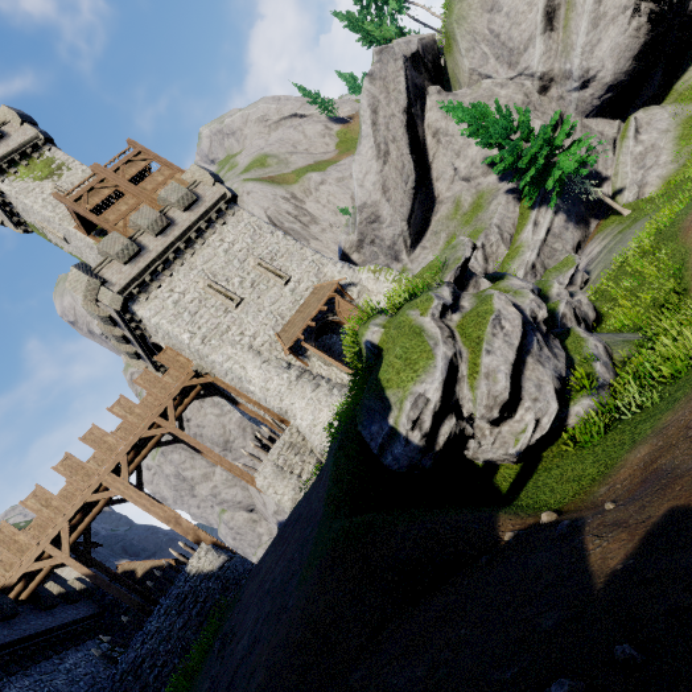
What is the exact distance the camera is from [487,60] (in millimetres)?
32891

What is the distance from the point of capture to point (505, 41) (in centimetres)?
3177

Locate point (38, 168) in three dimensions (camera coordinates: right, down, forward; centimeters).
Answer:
(-2185, -1260, 3192)

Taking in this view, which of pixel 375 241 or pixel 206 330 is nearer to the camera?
pixel 206 330

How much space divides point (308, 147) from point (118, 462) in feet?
179

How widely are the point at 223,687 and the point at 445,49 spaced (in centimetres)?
4490

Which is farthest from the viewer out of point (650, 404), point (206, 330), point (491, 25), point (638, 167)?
point (491, 25)

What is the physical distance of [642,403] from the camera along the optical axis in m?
9.03

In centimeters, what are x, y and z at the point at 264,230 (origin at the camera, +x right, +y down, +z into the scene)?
(-528, -754, 2851)

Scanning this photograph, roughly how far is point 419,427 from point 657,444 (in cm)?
449

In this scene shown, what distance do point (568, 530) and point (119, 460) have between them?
24.3 m

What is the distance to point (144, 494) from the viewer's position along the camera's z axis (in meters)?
23.4

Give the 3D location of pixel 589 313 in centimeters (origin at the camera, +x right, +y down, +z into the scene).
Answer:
(1019, -133, 1729)

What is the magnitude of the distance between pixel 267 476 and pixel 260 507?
39.6 meters

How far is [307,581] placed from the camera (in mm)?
8646

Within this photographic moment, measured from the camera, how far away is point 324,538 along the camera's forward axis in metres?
9.63

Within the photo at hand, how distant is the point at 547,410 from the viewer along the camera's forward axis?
957 cm

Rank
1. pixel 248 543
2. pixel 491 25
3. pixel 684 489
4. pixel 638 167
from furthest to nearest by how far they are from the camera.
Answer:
pixel 248 543 > pixel 491 25 > pixel 638 167 > pixel 684 489

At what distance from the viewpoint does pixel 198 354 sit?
25059 mm

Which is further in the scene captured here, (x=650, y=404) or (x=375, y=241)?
(x=375, y=241)

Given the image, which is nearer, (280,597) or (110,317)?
(280,597)

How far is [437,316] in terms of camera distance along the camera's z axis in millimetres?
11329

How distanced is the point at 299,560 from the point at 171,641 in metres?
14.5
